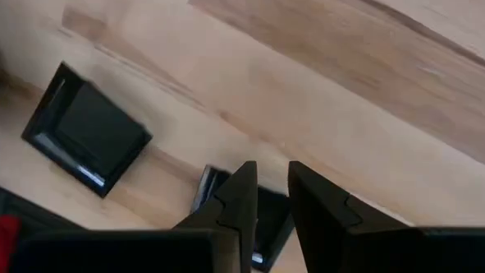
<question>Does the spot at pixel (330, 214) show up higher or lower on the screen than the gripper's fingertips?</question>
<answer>lower</answer>
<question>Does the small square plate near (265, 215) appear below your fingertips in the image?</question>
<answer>yes</answer>
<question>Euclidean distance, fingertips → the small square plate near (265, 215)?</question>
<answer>72 millimetres</answer>
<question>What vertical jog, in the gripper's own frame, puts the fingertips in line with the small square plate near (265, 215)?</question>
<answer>down: 58 millimetres</answer>
